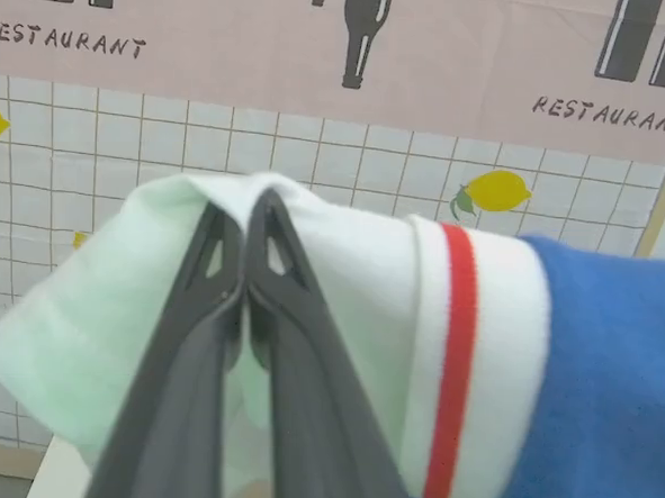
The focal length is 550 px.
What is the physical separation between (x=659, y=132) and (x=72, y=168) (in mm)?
661

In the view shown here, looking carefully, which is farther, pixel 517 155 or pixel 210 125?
pixel 517 155

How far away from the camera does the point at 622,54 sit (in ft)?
2.027

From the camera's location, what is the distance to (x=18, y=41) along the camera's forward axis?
499 mm

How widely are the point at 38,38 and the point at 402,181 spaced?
0.429 m

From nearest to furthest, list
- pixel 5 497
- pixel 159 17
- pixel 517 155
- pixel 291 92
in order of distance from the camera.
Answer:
pixel 159 17 < pixel 291 92 < pixel 517 155 < pixel 5 497

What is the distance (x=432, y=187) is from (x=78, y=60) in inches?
16.52

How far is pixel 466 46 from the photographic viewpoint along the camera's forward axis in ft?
1.923

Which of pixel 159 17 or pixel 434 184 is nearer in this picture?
pixel 159 17

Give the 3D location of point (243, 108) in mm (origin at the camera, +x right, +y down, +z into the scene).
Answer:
(-95, -153, 576)

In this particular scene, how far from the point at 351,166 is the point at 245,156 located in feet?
0.395

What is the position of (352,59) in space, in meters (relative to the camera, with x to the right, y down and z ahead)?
(0.022, -0.202, 0.571)

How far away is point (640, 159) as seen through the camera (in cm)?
67.7

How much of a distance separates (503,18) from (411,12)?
0.097 meters

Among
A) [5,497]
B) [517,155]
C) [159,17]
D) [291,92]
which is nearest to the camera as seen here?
[159,17]

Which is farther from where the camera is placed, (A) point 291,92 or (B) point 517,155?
(B) point 517,155

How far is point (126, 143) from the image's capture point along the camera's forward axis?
0.573 m

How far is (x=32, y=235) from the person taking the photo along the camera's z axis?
23.99 inches

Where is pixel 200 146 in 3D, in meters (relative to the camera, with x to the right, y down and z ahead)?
(-0.145, -0.114, 0.590)

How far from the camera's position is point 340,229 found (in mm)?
124

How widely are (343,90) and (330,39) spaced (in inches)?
2.23

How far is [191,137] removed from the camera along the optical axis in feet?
1.912

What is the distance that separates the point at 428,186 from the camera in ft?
2.148
